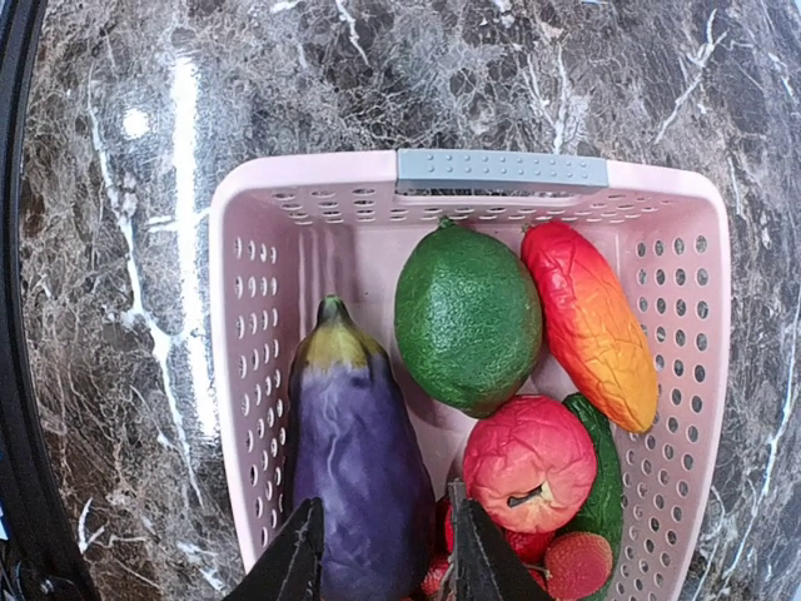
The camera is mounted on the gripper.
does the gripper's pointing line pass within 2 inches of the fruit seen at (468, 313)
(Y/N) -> Y
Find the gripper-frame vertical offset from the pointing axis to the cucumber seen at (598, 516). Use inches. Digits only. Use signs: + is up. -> -4.1
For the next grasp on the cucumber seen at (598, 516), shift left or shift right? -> right
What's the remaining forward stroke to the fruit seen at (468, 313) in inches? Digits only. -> 3.4
